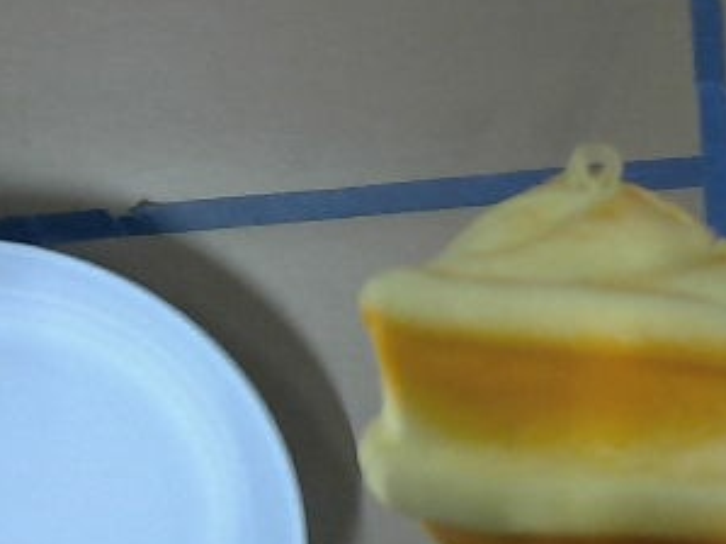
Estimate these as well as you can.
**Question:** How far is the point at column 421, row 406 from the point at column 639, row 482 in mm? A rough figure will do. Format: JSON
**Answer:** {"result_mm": 26}

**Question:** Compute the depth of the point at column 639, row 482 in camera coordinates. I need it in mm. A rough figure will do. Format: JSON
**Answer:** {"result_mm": 120}

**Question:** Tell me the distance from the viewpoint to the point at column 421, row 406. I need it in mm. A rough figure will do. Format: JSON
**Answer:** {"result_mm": 128}

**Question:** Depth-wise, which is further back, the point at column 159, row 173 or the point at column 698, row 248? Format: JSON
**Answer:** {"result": "point at column 159, row 173"}

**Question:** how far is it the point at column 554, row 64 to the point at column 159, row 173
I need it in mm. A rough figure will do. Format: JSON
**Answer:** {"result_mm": 128}

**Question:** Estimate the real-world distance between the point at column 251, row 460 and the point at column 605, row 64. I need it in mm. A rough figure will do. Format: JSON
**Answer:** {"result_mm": 172}

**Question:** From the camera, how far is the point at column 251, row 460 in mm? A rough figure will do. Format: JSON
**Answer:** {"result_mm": 381}

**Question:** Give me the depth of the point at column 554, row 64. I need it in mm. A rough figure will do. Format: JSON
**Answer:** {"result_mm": 335}

